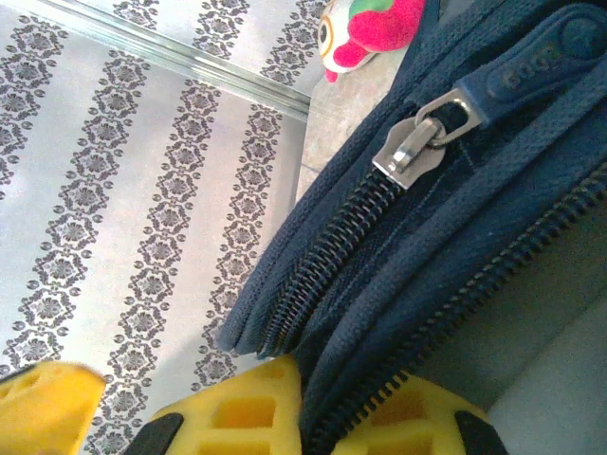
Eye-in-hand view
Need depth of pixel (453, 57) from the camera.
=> 2.6 inches
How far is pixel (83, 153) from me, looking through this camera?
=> 24.0 inches
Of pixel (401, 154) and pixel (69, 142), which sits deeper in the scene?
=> pixel (69, 142)
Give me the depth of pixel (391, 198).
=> 2.5 inches
